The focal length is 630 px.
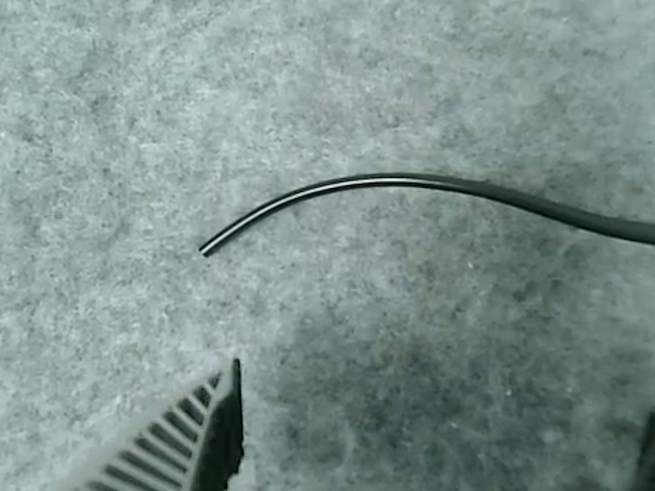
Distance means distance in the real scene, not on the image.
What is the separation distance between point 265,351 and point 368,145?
60 millimetres

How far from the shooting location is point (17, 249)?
16.7 cm

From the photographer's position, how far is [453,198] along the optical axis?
0.159 m

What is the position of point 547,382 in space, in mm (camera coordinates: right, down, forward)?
(50, 31, 143)

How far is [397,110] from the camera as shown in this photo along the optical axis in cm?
16.9

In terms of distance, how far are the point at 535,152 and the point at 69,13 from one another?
13.8 centimetres

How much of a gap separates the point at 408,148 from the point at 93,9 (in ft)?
0.336

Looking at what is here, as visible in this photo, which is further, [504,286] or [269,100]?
[269,100]

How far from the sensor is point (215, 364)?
152 millimetres

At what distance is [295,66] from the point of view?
175 millimetres

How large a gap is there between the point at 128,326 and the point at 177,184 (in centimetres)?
3.9

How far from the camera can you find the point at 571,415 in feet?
0.461

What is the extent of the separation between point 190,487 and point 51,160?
0.392 feet

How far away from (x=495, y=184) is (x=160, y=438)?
0.103 m

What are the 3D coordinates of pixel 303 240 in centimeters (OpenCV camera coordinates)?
(-0.6, -0.1, 16.0)

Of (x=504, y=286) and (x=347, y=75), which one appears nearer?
(x=504, y=286)

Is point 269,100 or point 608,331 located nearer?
point 608,331

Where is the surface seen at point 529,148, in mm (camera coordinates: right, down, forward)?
(51, -24, 162)

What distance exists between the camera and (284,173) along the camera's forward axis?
0.545ft

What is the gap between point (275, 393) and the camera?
148 millimetres

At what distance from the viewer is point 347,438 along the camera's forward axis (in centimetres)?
14.3
